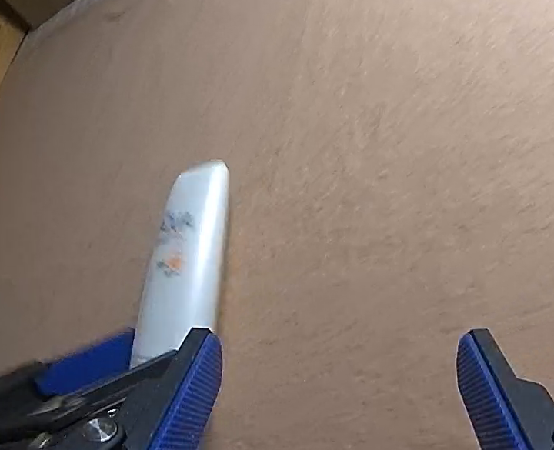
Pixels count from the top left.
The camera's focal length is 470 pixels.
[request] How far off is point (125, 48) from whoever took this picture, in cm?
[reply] ~36.1cm
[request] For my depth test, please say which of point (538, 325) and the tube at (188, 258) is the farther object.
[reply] the tube at (188, 258)
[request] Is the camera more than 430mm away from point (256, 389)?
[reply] no
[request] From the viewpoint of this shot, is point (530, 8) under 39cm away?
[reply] yes
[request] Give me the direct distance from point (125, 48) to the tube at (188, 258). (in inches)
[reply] ~9.3in
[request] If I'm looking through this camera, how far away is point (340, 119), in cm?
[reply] ~21.1cm
